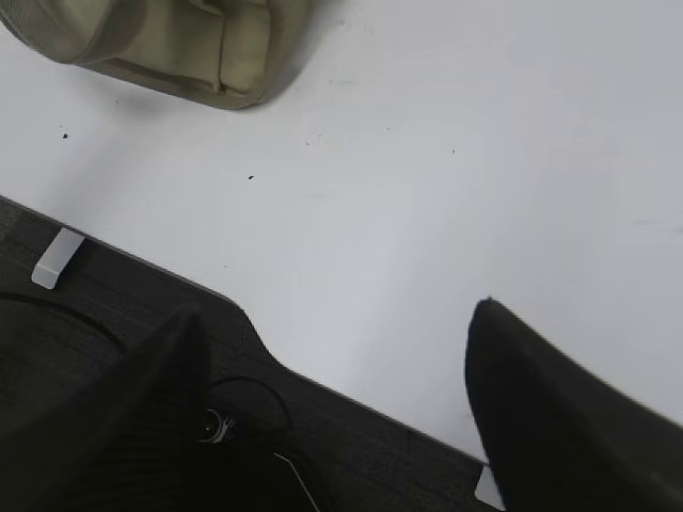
| side shift to align with the bag at 161,54 | left by 0.12 m |
| the bag at 161,54 depth | 0.36 m |
